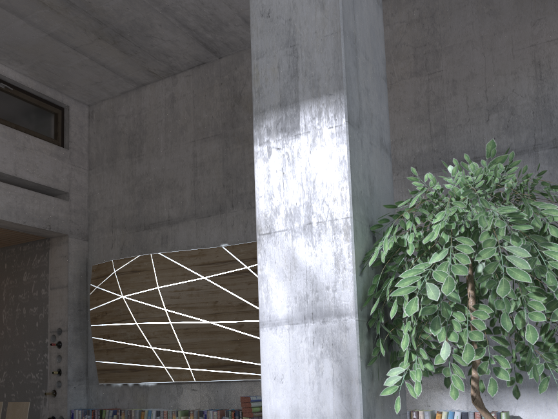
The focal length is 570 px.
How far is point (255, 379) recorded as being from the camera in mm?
5879

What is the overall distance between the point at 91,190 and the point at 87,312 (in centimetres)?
166

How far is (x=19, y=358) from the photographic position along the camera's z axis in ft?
24.3

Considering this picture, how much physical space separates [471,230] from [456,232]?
59 mm

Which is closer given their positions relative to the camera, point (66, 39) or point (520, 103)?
point (520, 103)

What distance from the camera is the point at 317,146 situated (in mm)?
2176

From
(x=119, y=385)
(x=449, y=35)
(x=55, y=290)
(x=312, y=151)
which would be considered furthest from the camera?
(x=55, y=290)

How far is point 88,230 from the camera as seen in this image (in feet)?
25.2

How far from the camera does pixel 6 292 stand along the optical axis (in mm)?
7804

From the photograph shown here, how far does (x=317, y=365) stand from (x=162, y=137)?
228 inches

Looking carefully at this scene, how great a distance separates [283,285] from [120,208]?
5750 millimetres

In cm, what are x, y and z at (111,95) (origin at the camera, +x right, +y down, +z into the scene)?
(-223, -148, 793)

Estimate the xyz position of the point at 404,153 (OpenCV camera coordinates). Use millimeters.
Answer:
(1230, -536, 5672)

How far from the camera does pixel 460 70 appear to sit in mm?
5584

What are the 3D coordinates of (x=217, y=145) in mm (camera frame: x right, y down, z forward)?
(-719, -733, 6877)

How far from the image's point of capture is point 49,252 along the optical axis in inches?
296

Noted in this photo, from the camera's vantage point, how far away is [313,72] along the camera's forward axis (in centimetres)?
226

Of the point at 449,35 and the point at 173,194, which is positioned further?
the point at 173,194

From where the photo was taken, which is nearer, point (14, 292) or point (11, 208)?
point (11, 208)

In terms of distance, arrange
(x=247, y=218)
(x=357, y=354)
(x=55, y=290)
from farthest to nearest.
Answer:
(x=55, y=290)
(x=247, y=218)
(x=357, y=354)

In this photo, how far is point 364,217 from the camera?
2.14m

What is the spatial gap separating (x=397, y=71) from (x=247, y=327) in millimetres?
3036

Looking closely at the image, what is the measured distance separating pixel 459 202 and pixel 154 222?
568cm
